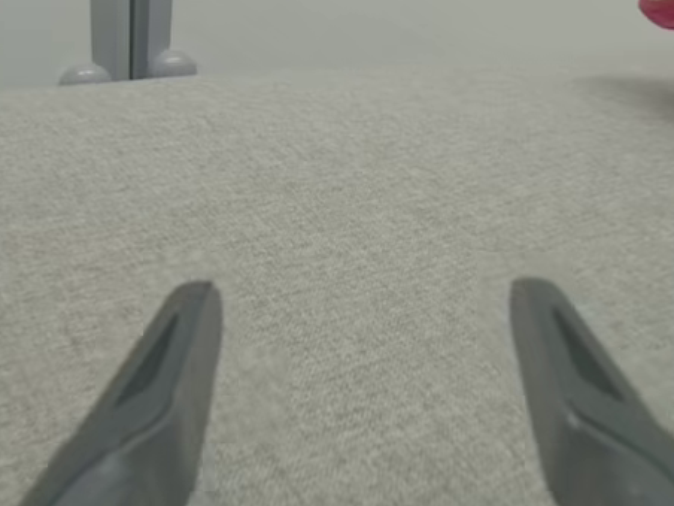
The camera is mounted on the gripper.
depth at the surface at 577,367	87mm.
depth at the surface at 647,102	334mm.
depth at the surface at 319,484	133mm.
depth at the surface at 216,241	186mm.
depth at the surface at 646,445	74mm.
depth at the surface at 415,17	697mm.
